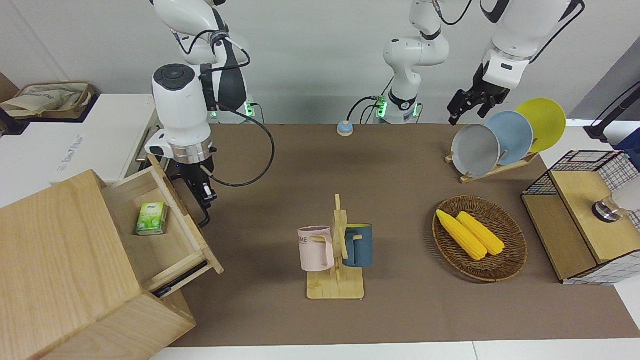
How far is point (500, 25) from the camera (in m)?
0.606
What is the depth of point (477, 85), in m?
0.691
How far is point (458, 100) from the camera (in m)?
0.714
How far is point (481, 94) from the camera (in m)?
0.708
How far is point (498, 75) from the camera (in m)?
0.601
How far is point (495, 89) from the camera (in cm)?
67.3
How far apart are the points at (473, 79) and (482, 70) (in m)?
0.037
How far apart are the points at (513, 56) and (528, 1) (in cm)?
9.7
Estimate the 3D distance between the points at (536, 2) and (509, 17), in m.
0.050
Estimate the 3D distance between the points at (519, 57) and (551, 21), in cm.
7.3
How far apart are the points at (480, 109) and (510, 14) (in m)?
0.275
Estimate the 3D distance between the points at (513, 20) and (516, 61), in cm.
8.0
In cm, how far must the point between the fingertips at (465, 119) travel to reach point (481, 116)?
4.5
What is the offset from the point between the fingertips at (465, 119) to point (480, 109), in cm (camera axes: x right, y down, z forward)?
3.9, -2.7, 0.2
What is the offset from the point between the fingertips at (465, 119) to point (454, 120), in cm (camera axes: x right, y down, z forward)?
-4.3, 0.8, -3.0
